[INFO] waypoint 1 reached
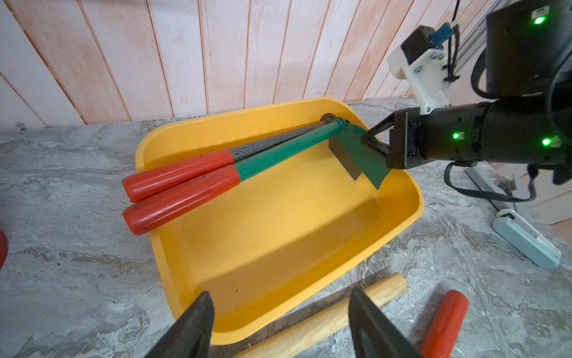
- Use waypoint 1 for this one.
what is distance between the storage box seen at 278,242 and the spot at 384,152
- ~19.1 cm
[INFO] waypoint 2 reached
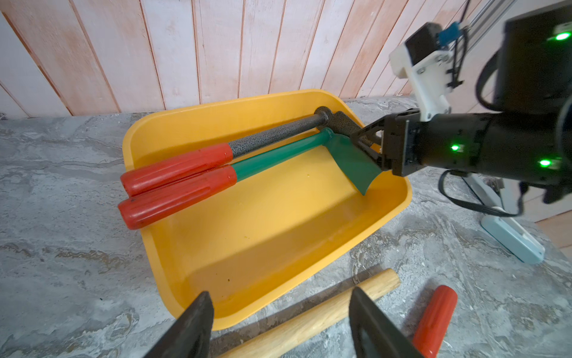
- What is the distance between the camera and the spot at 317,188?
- ~34.1 cm
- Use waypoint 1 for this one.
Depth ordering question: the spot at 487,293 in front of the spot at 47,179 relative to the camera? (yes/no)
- No
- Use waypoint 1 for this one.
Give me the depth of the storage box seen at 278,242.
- ~28.2 cm
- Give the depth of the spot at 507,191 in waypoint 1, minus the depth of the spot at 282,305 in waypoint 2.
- 20.9 cm
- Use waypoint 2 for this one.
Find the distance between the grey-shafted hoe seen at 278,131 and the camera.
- ~30.3 cm
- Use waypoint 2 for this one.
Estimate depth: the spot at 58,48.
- ~26.1 cm
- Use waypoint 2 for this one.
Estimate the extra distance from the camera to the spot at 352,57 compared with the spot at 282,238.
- ~17.3 cm
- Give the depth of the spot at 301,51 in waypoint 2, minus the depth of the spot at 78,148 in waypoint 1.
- 10.3 cm
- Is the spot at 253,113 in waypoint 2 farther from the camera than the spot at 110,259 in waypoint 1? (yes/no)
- Yes
